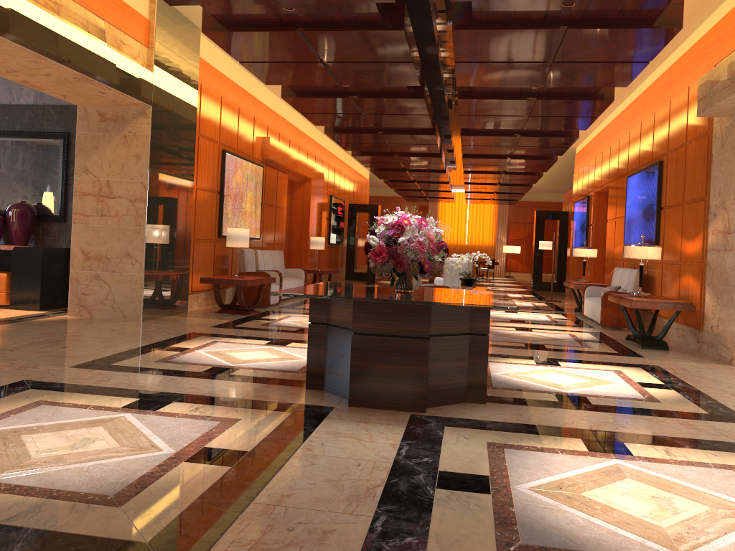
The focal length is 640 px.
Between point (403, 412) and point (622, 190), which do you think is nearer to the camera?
point (403, 412)

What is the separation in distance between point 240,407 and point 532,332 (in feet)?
18.7

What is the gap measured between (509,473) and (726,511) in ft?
3.05

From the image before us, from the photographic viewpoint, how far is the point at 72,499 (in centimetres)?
255

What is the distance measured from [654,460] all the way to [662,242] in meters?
6.66

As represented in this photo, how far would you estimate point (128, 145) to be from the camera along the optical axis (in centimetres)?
812

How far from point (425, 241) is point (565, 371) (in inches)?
87.6

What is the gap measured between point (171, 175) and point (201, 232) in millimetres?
1409

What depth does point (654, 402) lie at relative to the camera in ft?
15.8

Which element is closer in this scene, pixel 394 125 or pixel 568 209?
pixel 394 125

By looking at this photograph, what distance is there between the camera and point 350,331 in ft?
14.6

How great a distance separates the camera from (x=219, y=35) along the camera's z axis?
22.5ft

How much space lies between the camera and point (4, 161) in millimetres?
9552

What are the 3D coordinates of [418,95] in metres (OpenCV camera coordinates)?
(0.75, -2.25, 9.29)

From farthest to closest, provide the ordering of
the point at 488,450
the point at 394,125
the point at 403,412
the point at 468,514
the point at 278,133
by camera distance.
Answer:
the point at 278,133 > the point at 394,125 > the point at 403,412 > the point at 488,450 > the point at 468,514

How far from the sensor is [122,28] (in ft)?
24.5

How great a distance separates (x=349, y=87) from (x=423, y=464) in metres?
6.94

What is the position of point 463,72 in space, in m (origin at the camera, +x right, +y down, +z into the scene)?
(1.18, -2.18, 7.80)

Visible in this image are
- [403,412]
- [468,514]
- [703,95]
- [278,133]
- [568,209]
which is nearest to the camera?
[468,514]

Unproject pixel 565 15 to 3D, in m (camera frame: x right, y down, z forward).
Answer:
(1.90, -2.24, 6.07)

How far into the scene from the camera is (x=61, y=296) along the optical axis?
29.7 ft

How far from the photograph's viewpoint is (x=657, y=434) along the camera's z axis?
12.9 feet

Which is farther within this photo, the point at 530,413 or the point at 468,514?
the point at 530,413
